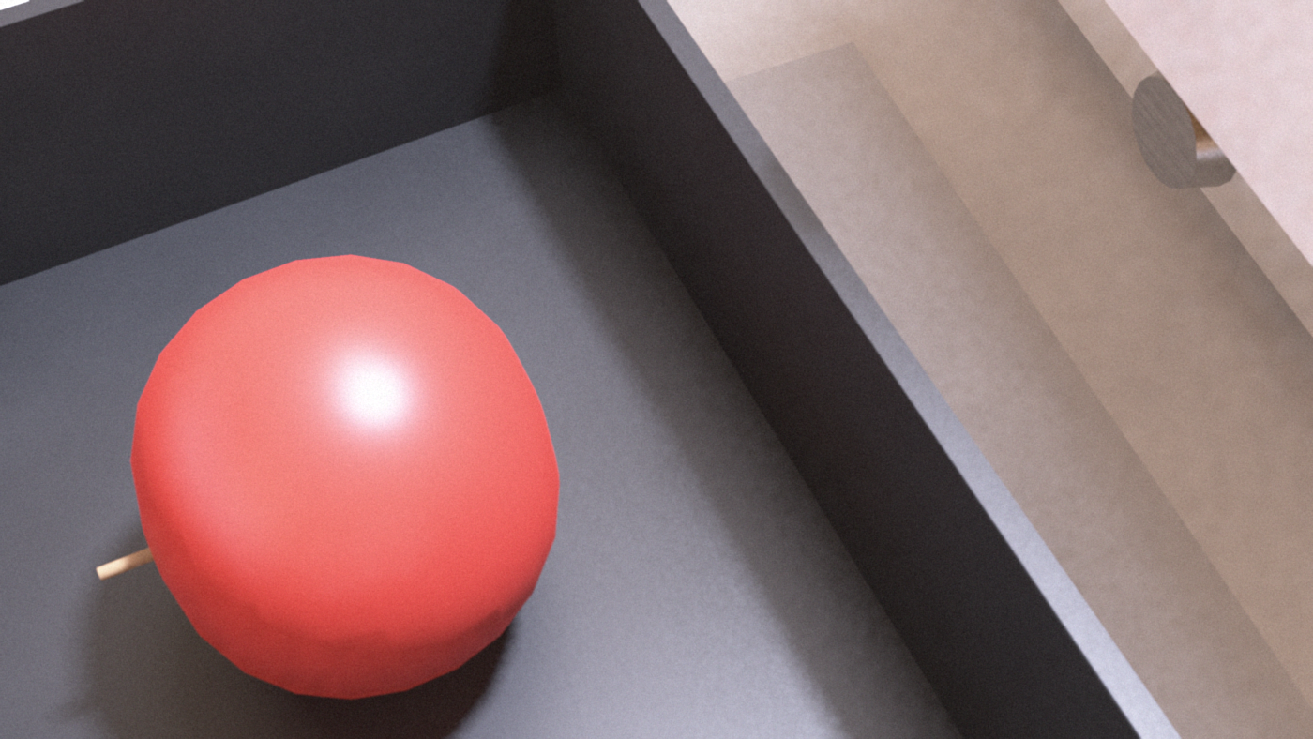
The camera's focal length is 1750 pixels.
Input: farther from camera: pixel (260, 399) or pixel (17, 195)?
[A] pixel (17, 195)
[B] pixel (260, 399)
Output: A
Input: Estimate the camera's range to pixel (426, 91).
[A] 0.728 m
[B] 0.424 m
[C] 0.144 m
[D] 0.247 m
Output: B
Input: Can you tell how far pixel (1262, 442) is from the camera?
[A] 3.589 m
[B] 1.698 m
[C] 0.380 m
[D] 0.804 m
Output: C
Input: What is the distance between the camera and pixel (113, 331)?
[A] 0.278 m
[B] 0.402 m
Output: B
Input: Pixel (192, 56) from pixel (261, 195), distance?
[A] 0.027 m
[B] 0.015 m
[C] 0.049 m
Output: C
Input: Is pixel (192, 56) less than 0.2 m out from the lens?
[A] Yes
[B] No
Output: B
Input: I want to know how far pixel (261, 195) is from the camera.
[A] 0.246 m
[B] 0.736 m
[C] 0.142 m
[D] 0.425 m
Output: D
